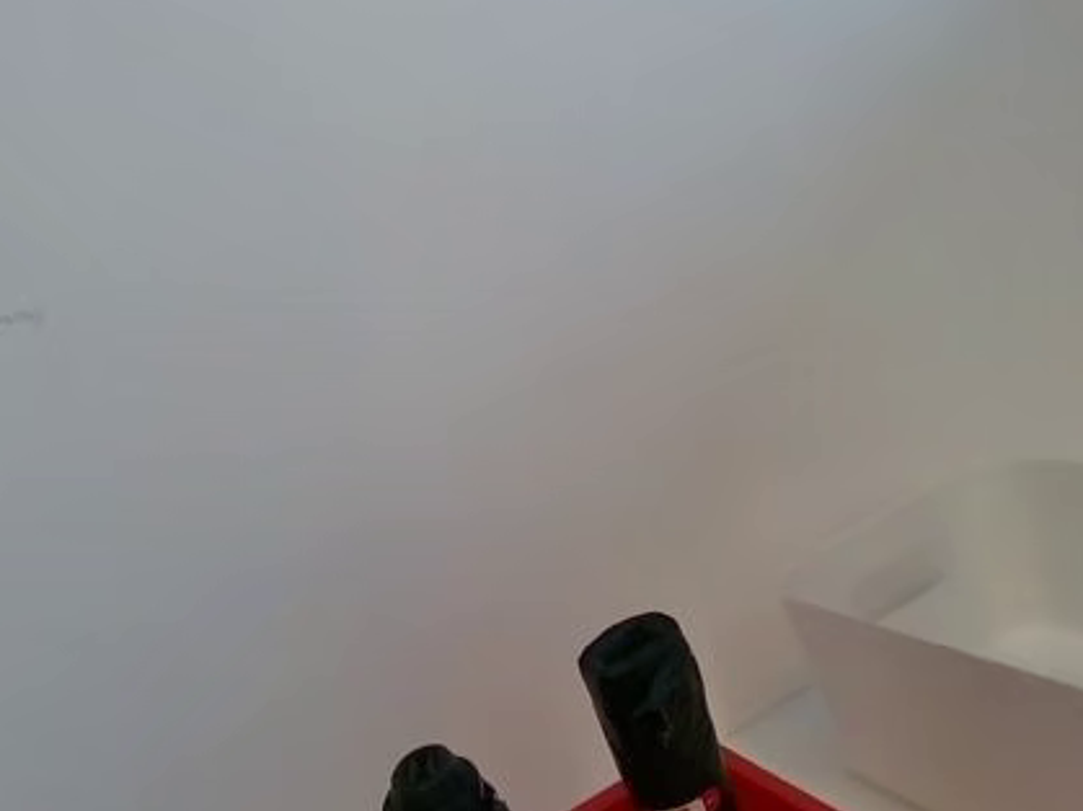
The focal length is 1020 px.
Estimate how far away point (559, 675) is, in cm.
56.9
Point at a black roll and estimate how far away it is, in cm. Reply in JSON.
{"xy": [639, 667], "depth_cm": 39.3}
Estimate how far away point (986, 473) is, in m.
0.609
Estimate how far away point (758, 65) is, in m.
0.561
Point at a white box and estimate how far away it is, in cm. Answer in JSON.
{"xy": [993, 634], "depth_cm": 62.6}
